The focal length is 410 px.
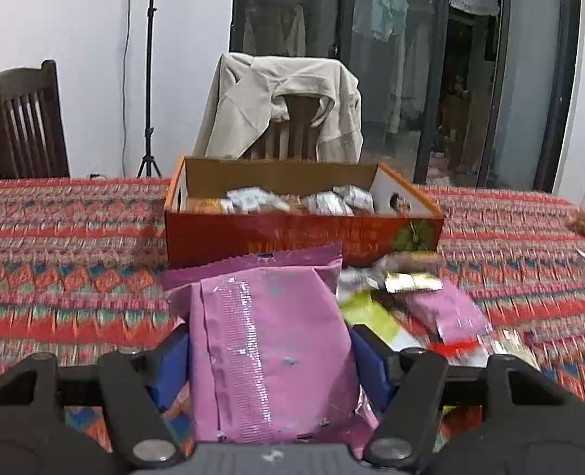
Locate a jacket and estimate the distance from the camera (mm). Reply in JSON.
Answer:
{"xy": [279, 106], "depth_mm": 1272}

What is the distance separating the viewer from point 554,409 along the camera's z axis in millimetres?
63

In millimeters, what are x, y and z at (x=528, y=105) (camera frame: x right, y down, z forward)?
(1523, -840, 2196)

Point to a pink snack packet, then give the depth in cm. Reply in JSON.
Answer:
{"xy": [272, 349], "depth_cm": 12.7}

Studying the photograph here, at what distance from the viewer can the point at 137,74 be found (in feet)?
5.13

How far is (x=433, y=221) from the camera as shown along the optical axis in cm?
44.9

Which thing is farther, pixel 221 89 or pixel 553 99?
pixel 553 99

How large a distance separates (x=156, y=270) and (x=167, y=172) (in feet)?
4.97

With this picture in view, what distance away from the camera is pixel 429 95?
6.799 ft

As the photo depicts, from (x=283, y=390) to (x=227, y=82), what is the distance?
1.24 m

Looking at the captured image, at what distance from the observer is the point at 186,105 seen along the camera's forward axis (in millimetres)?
1729

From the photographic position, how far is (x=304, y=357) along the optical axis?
126 mm

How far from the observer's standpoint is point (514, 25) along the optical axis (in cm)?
194.7

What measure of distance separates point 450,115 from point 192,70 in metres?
2.62

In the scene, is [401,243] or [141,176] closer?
[401,243]

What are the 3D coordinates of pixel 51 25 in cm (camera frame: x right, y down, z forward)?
(-68.2, -60.6, 89.4)

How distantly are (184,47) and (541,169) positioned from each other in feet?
7.70

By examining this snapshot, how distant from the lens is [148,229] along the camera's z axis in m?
0.50

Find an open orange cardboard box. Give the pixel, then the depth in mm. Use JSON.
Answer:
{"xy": [305, 235], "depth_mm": 427}

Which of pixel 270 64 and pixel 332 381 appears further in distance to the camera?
pixel 270 64
